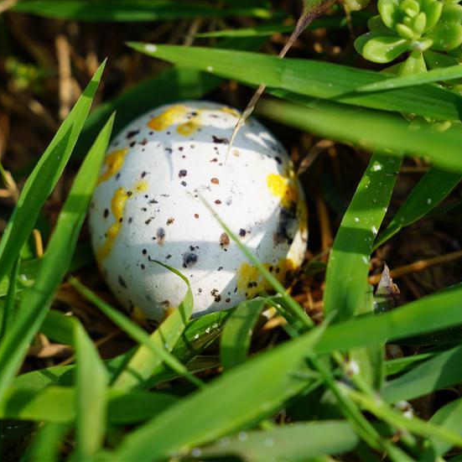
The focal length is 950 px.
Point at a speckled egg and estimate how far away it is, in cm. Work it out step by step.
Location: (180, 217)
Edges: (101, 271), (286, 152)
Apparent span = √((286 − 101)² + (271 − 152)²) = 220 px
True span ≈ 2.8 cm
Depth = focal length × true span ÷ apparent span = 950 × 2.8 ÷ 220 = 12.1 cm
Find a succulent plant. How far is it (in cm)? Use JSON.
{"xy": [412, 25], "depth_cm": 11.4}
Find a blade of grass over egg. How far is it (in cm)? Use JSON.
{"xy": [327, 83], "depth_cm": 11.7}
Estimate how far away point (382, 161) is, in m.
0.12
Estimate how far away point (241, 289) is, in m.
0.12
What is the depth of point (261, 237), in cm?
12.3
